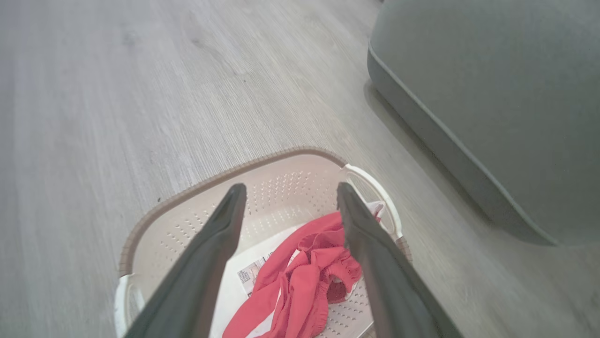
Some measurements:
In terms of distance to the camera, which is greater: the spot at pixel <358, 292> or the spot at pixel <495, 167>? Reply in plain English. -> Of the spot at pixel <358, 292> and the spot at pixel <495, 167>, the one farther from the camera is the spot at pixel <495, 167>.
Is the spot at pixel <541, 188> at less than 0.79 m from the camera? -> Yes.
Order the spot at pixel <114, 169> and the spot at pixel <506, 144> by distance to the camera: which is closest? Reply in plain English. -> Depth-wise, of the spot at pixel <114, 169> and the spot at pixel <506, 144>, the nearer is the spot at pixel <506, 144>.
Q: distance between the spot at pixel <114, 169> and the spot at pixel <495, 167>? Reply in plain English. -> From the spot at pixel <114, 169> to the spot at pixel <495, 167> it is 0.703 m.
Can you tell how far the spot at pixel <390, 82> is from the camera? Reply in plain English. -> In camera coordinates, the spot at pixel <390, 82> has a depth of 0.529 m.
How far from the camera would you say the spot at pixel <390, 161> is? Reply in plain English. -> The spot at pixel <390, 161> appears at a camera distance of 0.546 m.
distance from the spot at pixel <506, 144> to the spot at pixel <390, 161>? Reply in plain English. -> As the crow flies, the spot at pixel <506, 144> to the spot at pixel <390, 161> is 0.221 m.
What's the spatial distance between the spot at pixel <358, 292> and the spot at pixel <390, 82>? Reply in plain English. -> The spot at pixel <358, 292> and the spot at pixel <390, 82> are 0.441 m apart.
